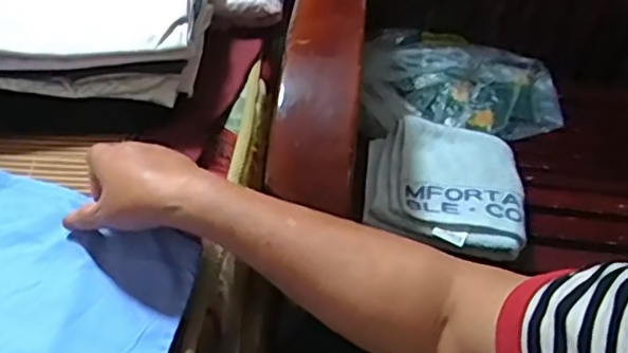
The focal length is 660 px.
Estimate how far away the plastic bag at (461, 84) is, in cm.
97.0
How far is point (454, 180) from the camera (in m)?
0.762
